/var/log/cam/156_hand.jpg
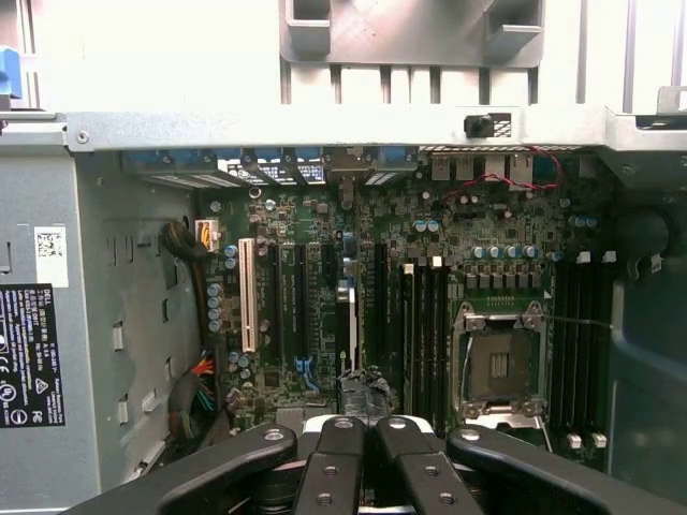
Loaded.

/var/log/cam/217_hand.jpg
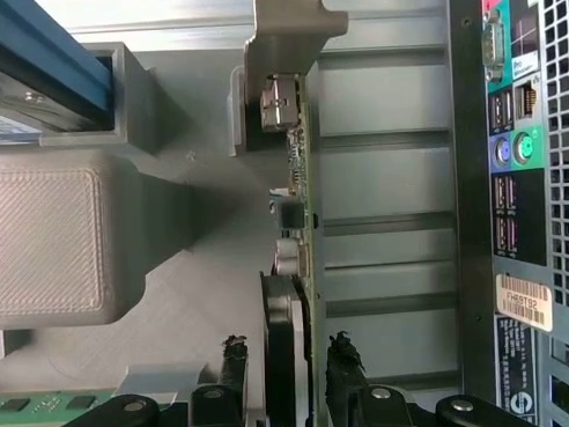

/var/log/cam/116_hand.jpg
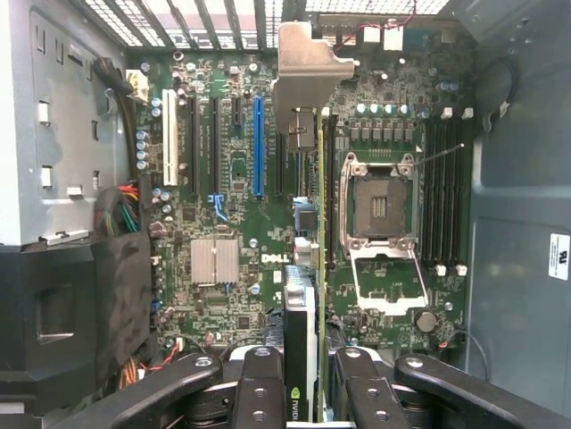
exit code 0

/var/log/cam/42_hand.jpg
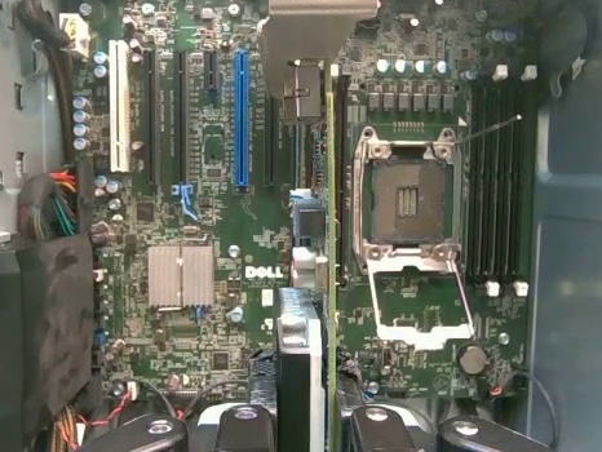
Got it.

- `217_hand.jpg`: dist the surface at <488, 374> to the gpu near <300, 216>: 14 centimetres
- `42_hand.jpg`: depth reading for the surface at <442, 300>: 37 centimetres
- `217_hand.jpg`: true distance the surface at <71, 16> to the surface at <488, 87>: 19 centimetres
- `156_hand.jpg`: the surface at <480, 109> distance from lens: 17 centimetres
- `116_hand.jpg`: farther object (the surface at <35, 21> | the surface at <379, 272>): the surface at <379, 272>
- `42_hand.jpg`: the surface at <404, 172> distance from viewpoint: 36 centimetres
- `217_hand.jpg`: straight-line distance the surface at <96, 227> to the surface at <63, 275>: 1 centimetre
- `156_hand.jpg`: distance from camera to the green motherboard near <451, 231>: 33 centimetres
